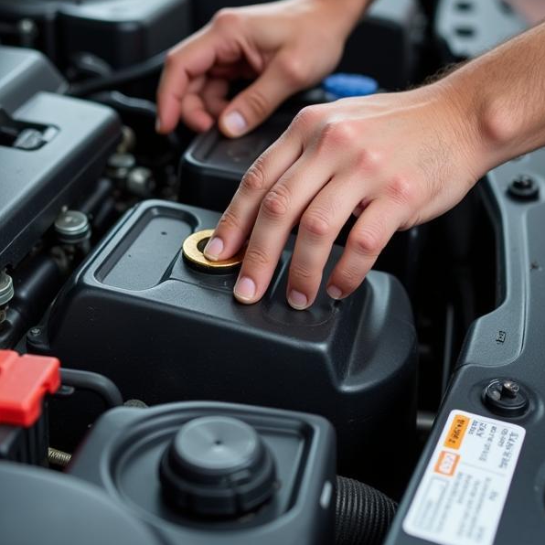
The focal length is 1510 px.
- How much farther into the scene does the spot at pixel (x=108, y=273) lie than the black round cap at pixel (x=218, y=468), in millimetres?
- 180 millimetres
- Say whether the spot at pixel (x=524, y=188) sits closer to the lens than the spot at pixel (x=146, y=358) does. (yes/no)
- No
- what depth is the car battery at pixel (x=239, y=341) at
Answer in millimetres.
- 861 millimetres
- How far is the car battery at pixel (x=239, y=341) away from the black round cap at pixel (x=218, y=468), in millimetres?
- 140 millimetres
- How far into the scene is the spot at pixel (x=497, y=326), counting from the camera, in millimetres?
- 921 millimetres
